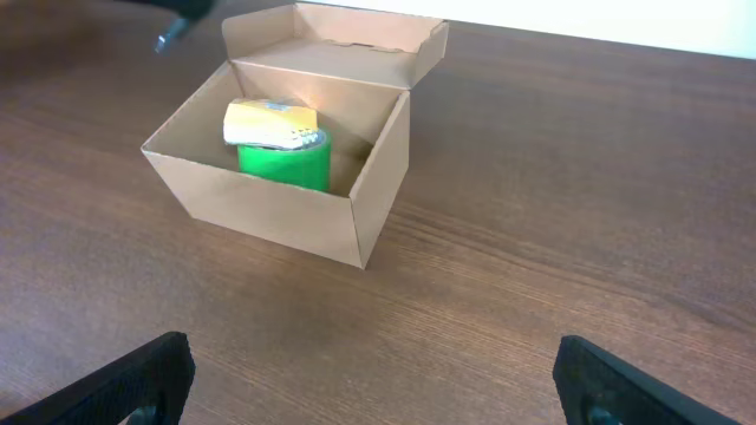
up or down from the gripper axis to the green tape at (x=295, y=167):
down
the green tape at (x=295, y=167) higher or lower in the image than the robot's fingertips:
higher
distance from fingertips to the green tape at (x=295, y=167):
0.27 m
